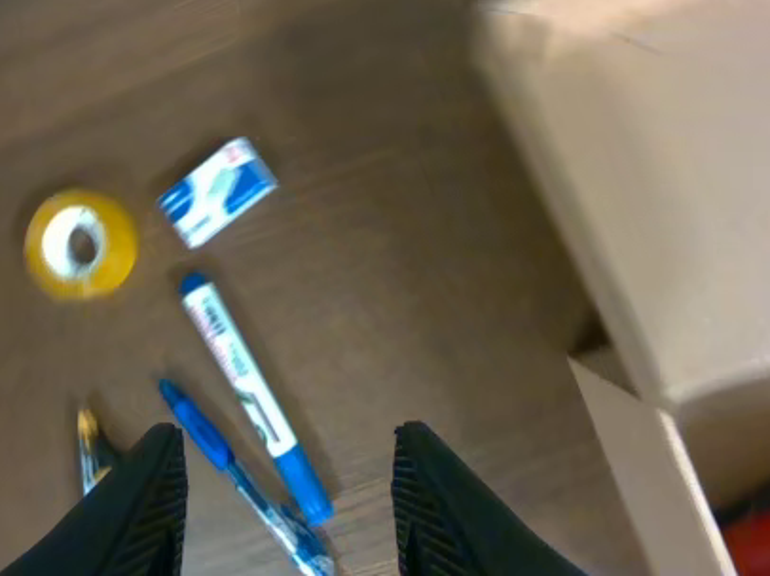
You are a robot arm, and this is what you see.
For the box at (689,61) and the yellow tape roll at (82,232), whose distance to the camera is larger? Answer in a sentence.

Comparing the yellow tape roll at (82,232) and the box at (689,61), the more distant object is the yellow tape roll.

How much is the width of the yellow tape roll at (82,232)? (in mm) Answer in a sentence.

To fit around the yellow tape roll at (82,232), the fingers should spread 58 mm.

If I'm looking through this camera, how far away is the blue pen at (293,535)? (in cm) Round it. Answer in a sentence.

The estimated depth of the blue pen at (293,535) from the camera is 31 cm.

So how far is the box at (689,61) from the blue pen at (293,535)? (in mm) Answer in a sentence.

The Euclidean distance from the box at (689,61) to the blue pen at (293,535) measures 274 mm.

